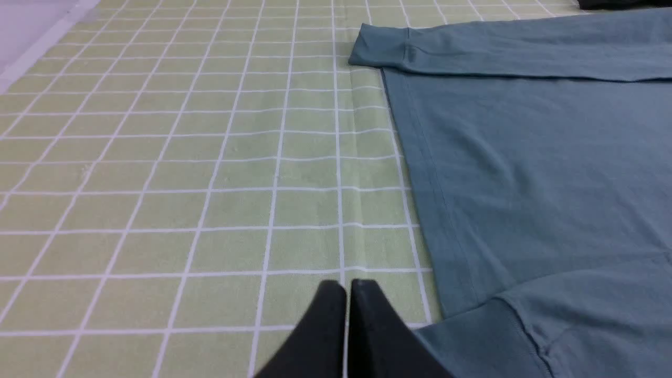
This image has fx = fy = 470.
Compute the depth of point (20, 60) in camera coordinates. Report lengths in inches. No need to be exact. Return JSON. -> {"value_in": 20}
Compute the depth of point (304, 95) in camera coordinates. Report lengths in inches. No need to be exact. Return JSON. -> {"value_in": 18}
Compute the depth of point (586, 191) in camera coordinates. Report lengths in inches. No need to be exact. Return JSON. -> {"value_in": 14}
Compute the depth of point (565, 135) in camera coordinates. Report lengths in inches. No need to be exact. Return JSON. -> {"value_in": 16}
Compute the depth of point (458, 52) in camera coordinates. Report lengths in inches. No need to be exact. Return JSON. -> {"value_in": 20}
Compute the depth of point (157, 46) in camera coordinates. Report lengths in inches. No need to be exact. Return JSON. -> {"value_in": 21}
